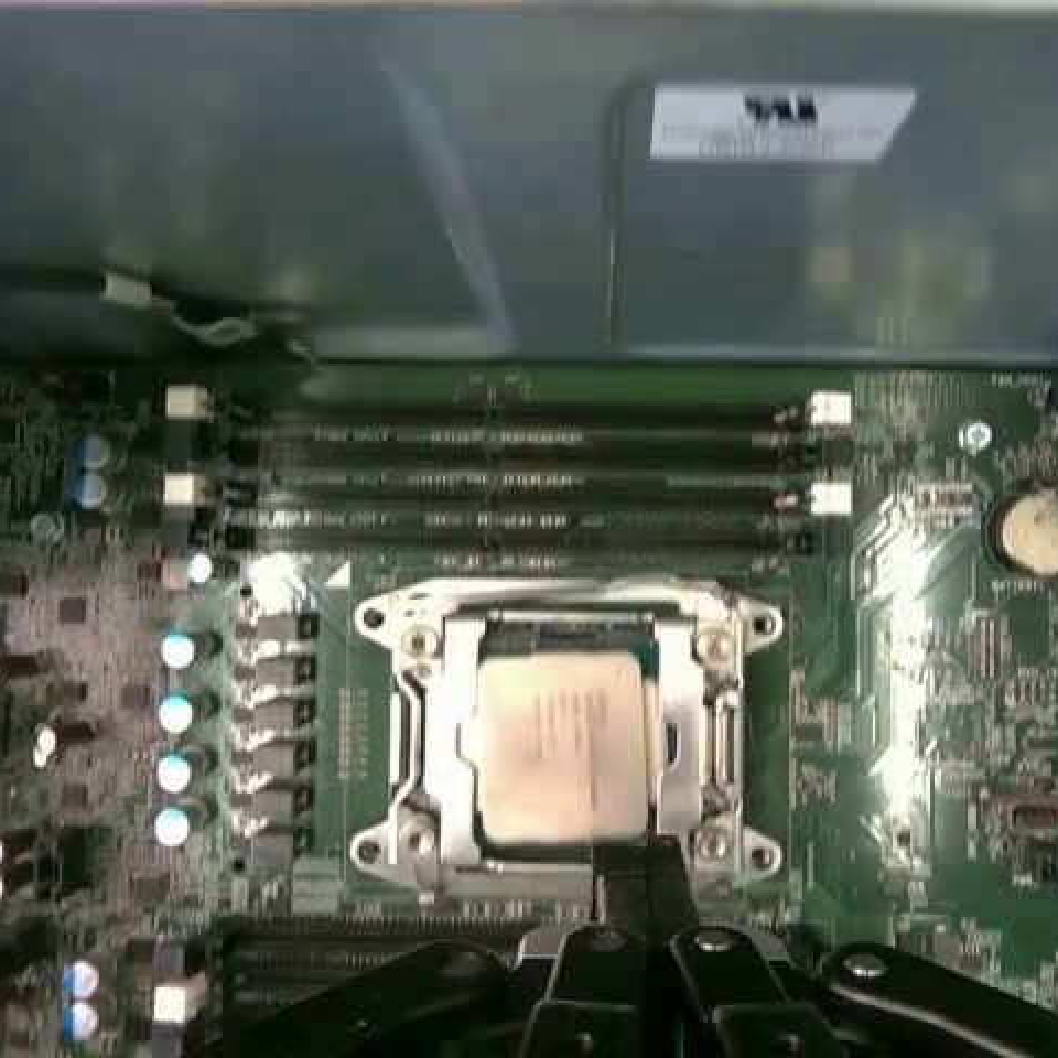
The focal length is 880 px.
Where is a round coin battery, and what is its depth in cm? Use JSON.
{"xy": [1034, 530], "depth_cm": 20.7}
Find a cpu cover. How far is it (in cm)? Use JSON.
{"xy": [463, 741], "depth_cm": 20.4}
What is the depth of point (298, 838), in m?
0.207
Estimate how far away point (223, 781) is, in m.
0.210
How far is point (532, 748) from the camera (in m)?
0.202
